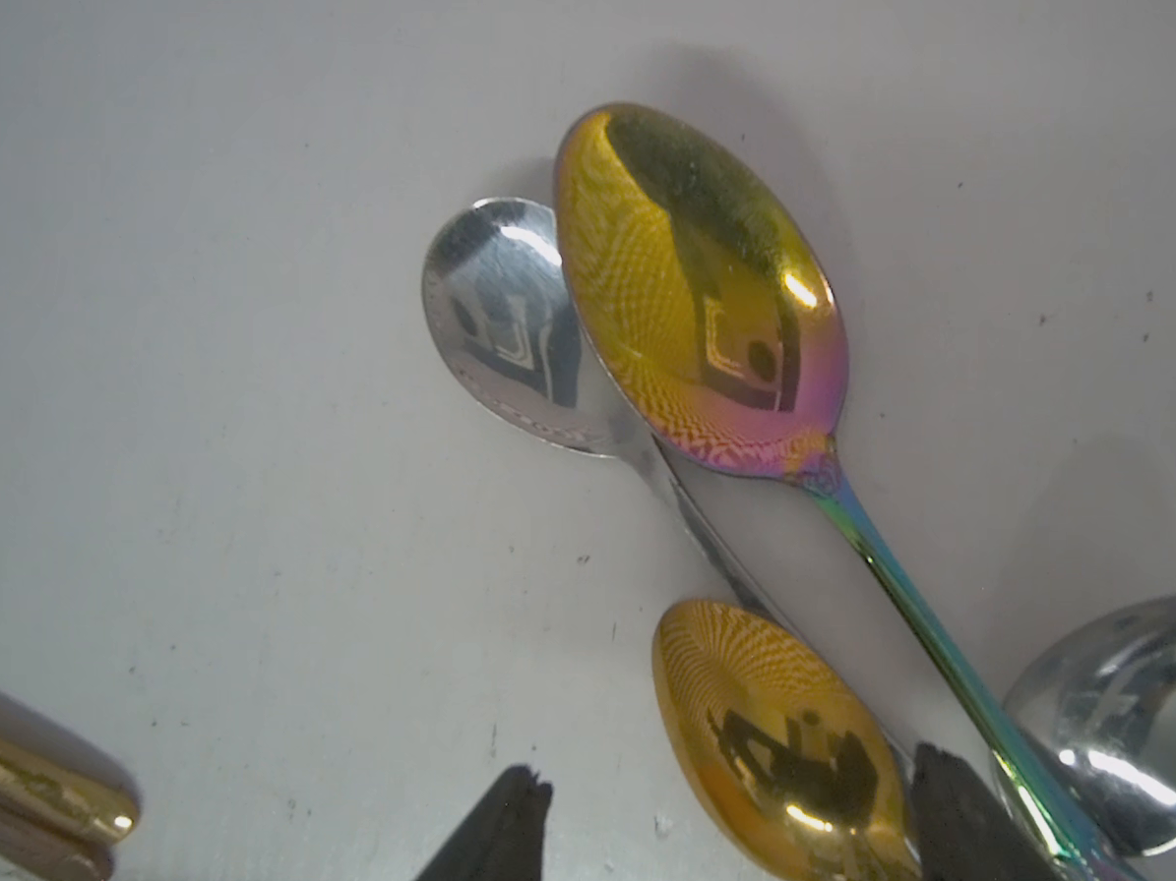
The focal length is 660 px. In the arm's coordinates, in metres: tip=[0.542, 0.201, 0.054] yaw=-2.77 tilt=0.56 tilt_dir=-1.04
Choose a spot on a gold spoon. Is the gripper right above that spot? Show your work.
Gold spoon: pixel (781, 748)
Spot straight below the gripper: (712, 732)
Error right in the image ≈ 0.011 m
Error up in the image ≈ -0.002 m
Image right, in the arm's axes = (cos(yaw), sin(yaw)) = (cos(-2.77), sin(-2.77)) = (-0.932, -0.363)
Image up, in the arm's axes = (-sin(yaw), cos(yaw)) = (0.363, -0.932)
Move = error right * image right + error up * image up = 0.011 * (-0.932, -0.363) + (-0.002) * (0.363, -0.932) = (-0.011, -0.002) m
New position = tip + move = (0.542, 0.201) + (-0.011, -0.002) = (0.531, 0.199) m
Distance to move = sqrt((-0.011)^2 + (-0.002)^2) = 0.011 m
Lined up (within 0.02 m)? 0.011 < 0.02, so yes
